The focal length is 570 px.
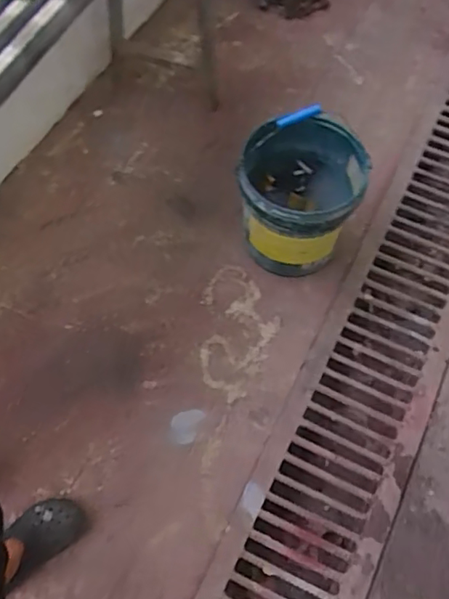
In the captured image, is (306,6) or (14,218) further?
(306,6)

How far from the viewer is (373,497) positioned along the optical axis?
51.77 inches

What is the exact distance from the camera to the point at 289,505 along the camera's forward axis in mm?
1311

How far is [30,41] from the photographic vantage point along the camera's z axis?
1.048 m

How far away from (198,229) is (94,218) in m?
0.328

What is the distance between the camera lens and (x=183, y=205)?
5.579ft

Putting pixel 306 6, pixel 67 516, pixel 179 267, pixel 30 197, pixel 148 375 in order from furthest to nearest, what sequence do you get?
pixel 306 6, pixel 30 197, pixel 179 267, pixel 148 375, pixel 67 516

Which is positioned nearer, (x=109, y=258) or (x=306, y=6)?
(x=109, y=258)

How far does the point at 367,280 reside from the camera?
5.238 ft

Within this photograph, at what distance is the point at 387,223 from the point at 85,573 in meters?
1.212

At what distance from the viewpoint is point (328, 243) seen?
4.589ft

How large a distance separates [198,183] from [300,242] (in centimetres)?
55.9

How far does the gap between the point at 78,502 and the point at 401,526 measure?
72.7 cm

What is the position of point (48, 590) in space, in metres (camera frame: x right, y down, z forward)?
(-0.364, 0.601, 1.164)

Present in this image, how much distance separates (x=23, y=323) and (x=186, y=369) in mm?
478

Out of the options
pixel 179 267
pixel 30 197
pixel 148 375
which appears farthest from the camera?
pixel 30 197

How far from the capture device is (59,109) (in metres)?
1.812

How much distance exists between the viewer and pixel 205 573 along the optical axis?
4.032 ft

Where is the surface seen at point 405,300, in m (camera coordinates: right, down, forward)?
(0.500, 0.004, 1.585)

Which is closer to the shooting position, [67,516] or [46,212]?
[67,516]

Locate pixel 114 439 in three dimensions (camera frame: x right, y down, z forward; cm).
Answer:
(-26.1, 33.3, 134.5)

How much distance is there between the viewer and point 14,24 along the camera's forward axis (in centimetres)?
106.3

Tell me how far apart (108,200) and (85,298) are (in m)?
0.363
